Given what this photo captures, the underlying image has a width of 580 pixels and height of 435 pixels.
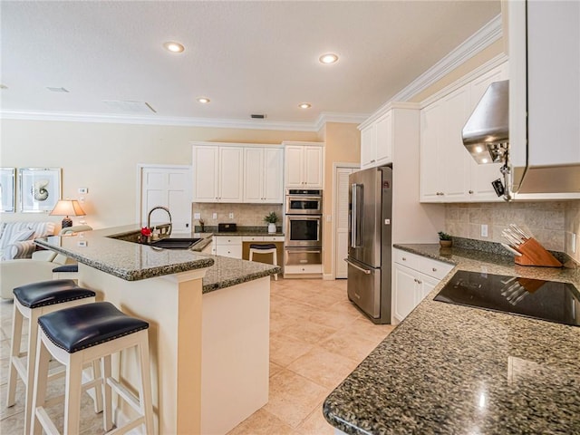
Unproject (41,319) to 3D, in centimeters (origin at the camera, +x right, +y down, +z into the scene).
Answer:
(-114, 47, 129)

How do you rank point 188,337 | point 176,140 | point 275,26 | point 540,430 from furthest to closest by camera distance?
point 176,140
point 275,26
point 188,337
point 540,430

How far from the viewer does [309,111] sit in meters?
4.79

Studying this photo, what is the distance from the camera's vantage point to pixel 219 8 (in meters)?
2.33

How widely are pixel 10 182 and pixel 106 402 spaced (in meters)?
5.48

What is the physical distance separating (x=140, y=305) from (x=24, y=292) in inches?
33.5

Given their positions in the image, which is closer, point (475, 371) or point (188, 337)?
point (475, 371)

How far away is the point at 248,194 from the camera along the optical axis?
17.2 ft

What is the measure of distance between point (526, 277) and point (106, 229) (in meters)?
3.37

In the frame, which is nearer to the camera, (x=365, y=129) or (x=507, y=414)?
(x=507, y=414)

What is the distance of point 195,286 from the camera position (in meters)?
1.27

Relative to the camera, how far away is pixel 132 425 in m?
1.25

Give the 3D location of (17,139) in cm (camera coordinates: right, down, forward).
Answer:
(-484, -139, 498)

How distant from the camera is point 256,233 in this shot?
5.29 meters

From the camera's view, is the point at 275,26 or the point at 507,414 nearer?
the point at 507,414

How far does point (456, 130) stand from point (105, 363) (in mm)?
3146

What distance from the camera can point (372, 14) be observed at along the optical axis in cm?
239

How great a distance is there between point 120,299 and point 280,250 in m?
3.87

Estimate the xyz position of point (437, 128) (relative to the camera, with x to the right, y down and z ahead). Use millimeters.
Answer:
(1458, -884, 2773)

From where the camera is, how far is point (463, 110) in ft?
8.04

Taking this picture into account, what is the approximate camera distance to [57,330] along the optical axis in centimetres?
118

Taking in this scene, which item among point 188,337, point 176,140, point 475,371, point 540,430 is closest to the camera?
point 540,430

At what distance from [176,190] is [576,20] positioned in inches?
222
